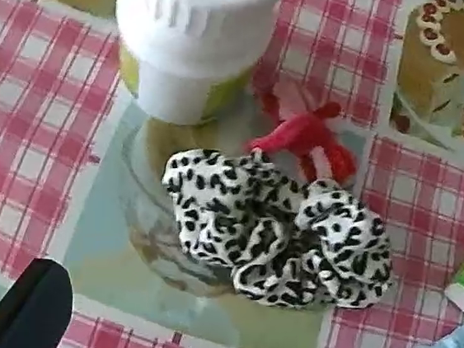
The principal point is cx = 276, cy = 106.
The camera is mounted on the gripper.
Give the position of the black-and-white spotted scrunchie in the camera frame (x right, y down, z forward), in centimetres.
(0.5, 4.9, 19.9)

